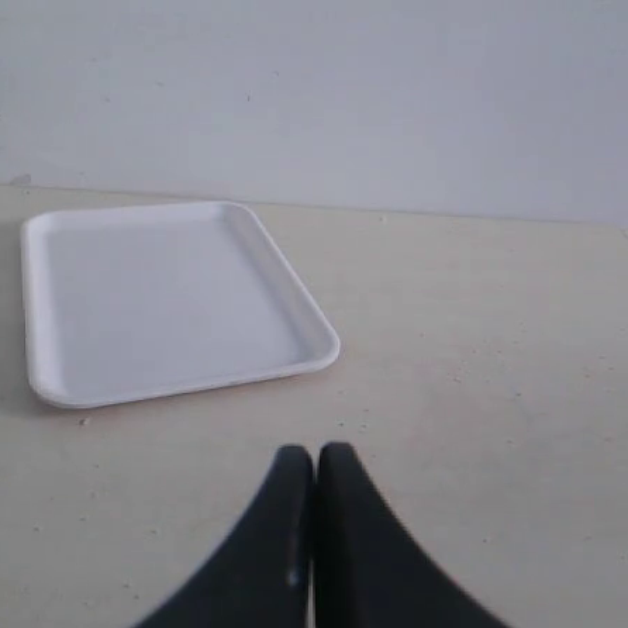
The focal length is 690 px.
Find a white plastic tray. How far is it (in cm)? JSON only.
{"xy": [172, 299], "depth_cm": 51.6}
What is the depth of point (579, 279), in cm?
60.8
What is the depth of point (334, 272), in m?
0.58
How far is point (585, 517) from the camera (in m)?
0.37
